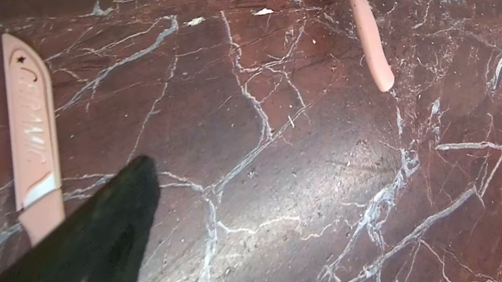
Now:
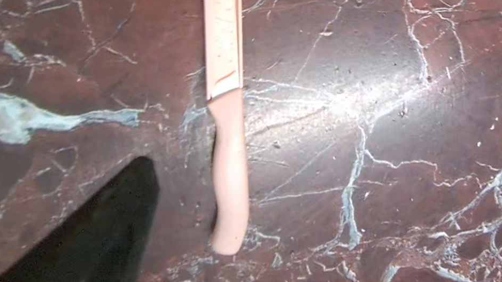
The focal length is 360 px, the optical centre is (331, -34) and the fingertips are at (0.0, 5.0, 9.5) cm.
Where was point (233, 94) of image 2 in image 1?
[49, 199]
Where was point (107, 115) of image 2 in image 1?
out of view
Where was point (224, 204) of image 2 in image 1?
out of view
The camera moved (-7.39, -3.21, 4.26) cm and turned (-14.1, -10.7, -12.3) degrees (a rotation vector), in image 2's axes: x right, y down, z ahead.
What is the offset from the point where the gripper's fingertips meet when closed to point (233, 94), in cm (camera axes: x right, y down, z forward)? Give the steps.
Same point in image 1: (49, 199)
Lens distortion: small
Corrected for the turn = (49, 199) rotated by (14.1, 10.7, 12.3) degrees = (139, 27)
Disparity in x = 139 - 233 = -94 px
Pixels from centre = 139 - 331 = -192 px
Depth = (focal length * move right - pixels from centre * move ahead) / disparity = (360 * (-7.39) - (-192) * 4.26) / (-94) = (-2660.4 - (-817.92)) / (-94) = -1842.48 / (-94) = 19.6 cm
Right of the camera ≈ -5.3 cm
Down from the camera ≈ 6.6 cm
Offset = (right, down, depth) - fingertips = (-5.3, 6.6, 19.6) - (0.0, 5.0, 9.5) = (-5.3, 1.6, 10.1) cm
Would the fingertips close on that exact spot? no
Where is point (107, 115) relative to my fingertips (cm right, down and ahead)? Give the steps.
Same point in image 1: out of view, so can't triangulate
Depth ≈ 18.2 cm
Right of the camera ≈ -11.3 cm
Down from the camera ≈ 7.1 cm
Offset = (right, down, depth) - fingertips = (-11.3, 7.1, 18.2) - (0.0, 5.0, 9.5) = (-11.3, 2.1, 8.7) cm
Would the fingertips close on that exact spot? no
